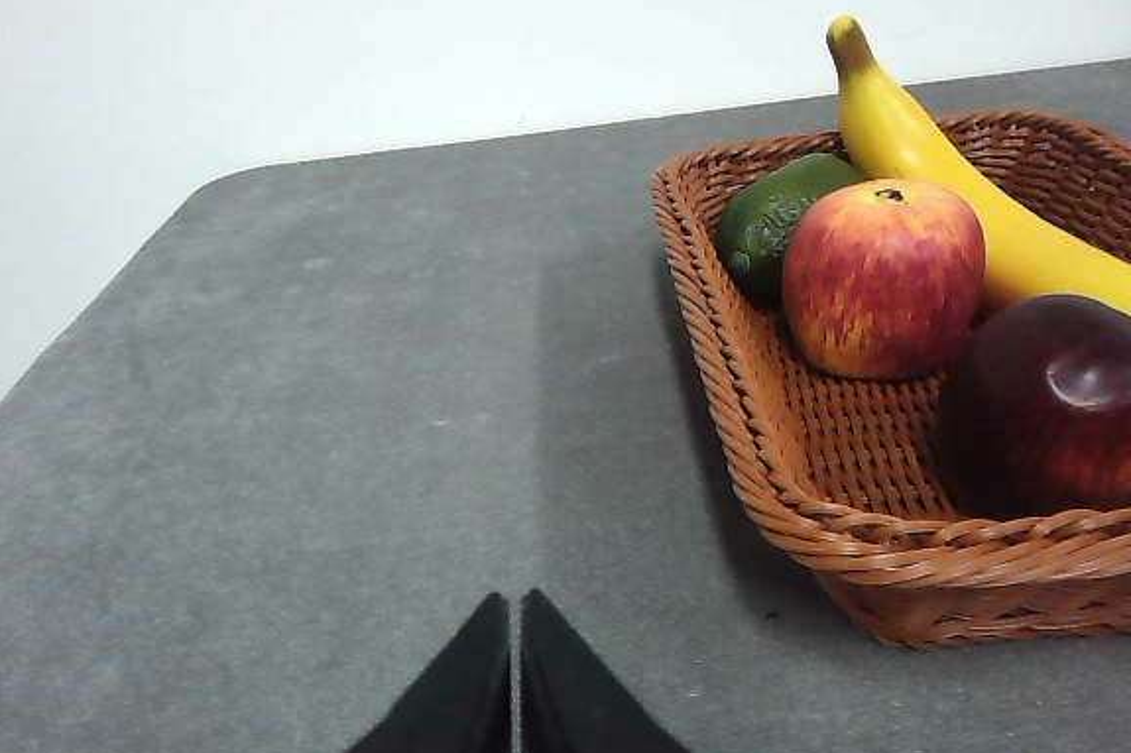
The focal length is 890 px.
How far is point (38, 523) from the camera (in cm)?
35.2
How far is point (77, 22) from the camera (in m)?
0.67
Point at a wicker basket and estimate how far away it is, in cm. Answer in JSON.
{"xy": [831, 461], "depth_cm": 30.7}
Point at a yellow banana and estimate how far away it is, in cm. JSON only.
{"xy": [892, 138], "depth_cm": 38.2}
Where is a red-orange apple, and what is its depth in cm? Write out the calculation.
Location: (884, 264)
Endpoints: (884, 179), (884, 378)
Apparent size = 378 − 179 = 199 px
Actual size ≈ 7.3 cm
Distance from the camera = focal length × actual size ÷ apparent size = 890 × 7.3 ÷ 199 = 32.6 cm
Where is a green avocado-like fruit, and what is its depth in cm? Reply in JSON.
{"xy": [762, 215], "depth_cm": 37.7}
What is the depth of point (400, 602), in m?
0.29
